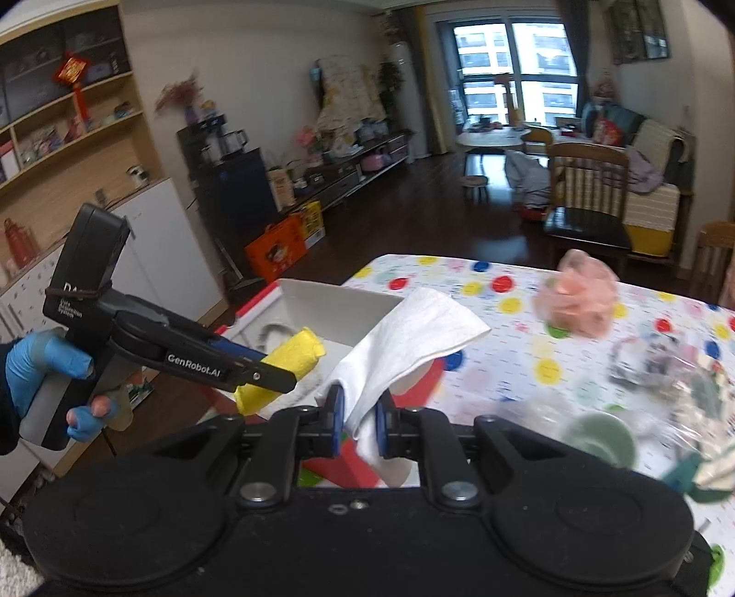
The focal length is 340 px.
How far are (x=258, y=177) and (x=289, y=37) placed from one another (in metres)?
1.682

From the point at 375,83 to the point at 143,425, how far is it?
13.824ft

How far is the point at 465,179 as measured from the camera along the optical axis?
2.854 meters

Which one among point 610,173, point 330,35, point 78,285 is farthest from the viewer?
point 330,35

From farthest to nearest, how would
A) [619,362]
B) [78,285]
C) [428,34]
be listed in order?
[428,34]
[619,362]
[78,285]

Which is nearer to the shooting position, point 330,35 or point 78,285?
point 78,285

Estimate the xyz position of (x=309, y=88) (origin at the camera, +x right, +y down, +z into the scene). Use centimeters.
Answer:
(-51.1, -223.1, 281.1)

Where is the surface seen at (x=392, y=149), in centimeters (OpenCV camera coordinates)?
(38.2, -200.9, 377.9)

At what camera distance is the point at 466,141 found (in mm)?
2900

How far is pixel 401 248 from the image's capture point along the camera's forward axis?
232.8cm

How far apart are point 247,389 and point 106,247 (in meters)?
0.159

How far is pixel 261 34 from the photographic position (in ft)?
7.011

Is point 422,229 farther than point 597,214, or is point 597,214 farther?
point 422,229

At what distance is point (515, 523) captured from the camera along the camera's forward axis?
4.4 centimetres

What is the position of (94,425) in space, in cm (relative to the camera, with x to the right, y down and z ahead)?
(-20.7, 8.5, 19.6)

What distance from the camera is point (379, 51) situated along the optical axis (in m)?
3.553

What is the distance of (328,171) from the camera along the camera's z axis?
2967 mm

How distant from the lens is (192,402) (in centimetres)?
152.6

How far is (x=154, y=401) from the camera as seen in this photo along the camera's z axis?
1.572m

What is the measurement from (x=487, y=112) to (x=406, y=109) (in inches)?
46.66

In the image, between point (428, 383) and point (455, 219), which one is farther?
point (455, 219)

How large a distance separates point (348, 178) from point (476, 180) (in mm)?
1218

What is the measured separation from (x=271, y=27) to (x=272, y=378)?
336.4cm
